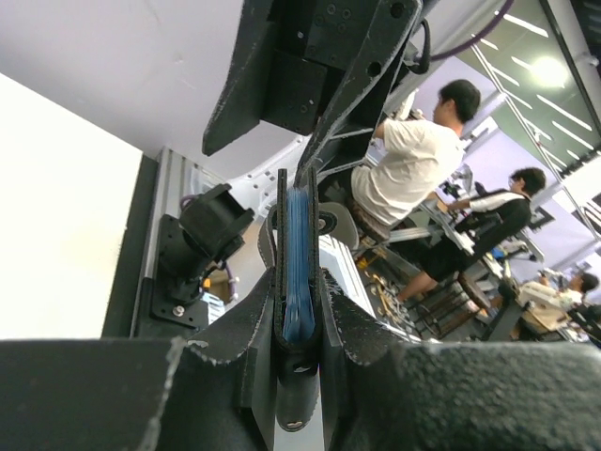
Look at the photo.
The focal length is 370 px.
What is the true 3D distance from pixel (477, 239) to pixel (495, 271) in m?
Roughly 0.53 meters in a straight line.
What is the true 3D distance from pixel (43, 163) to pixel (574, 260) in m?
Roughly 4.89 meters in a straight line.
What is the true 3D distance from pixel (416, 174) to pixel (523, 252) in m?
Roughly 2.46 meters in a straight line.
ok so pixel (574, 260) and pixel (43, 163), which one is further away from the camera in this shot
Pixel (574, 260) lies farther out.
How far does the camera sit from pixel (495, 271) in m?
Roughly 3.38 meters from the viewpoint.
